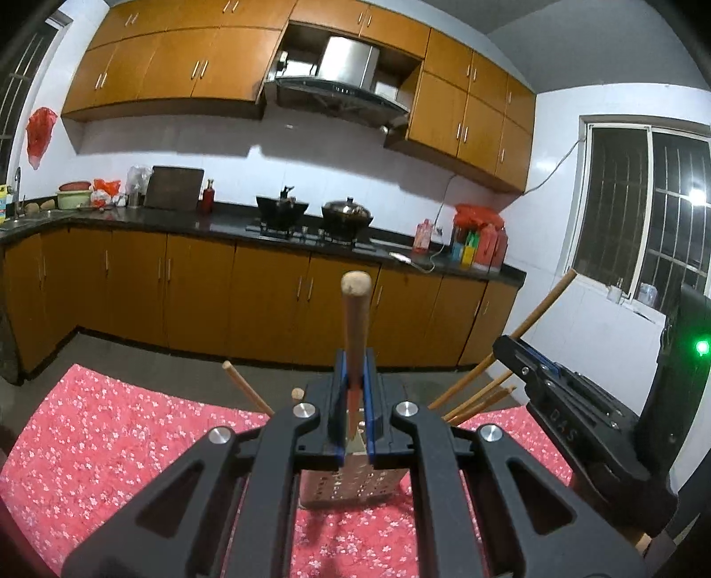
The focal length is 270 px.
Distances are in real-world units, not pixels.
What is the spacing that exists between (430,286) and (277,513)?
1618 millimetres

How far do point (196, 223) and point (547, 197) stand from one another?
2339 mm

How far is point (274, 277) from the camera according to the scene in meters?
1.333

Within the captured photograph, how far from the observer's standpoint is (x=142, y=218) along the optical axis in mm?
1151

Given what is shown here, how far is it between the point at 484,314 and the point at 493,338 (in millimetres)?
282

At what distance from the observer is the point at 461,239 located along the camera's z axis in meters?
2.063

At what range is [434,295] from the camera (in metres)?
1.618

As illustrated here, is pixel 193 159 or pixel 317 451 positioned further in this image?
pixel 193 159

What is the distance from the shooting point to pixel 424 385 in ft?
5.589

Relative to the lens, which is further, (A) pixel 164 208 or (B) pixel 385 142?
(B) pixel 385 142

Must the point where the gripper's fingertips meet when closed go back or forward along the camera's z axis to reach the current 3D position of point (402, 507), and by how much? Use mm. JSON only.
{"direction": "forward", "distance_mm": 164}

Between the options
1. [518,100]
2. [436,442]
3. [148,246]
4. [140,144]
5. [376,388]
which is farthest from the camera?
[518,100]

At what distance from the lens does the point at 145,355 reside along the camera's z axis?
122.7 centimetres

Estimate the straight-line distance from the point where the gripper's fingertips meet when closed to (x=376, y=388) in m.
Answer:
0.040

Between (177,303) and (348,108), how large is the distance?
1504 millimetres

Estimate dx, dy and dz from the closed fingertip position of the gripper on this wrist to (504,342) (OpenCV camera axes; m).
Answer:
(0.109, 0.003, 0.043)

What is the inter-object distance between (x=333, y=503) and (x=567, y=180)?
218.8 centimetres

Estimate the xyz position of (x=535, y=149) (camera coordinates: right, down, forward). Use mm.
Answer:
(1480, -1145, 1646)

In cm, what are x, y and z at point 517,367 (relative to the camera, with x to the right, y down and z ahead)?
(10.8, 5.1, 15.1)

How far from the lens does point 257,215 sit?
171.4cm

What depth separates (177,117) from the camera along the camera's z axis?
1324mm

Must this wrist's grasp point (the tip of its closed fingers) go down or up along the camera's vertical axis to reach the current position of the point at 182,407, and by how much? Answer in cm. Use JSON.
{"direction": "down", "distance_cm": 16.4}

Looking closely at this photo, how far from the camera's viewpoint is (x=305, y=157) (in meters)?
1.687

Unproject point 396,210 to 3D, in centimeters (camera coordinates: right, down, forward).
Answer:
(31.7, -59.2, 197.6)

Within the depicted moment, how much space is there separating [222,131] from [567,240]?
97.80 inches

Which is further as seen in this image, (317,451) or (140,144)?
(140,144)

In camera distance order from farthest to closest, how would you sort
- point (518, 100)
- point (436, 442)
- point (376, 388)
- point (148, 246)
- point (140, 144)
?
1. point (518, 100)
2. point (140, 144)
3. point (148, 246)
4. point (376, 388)
5. point (436, 442)
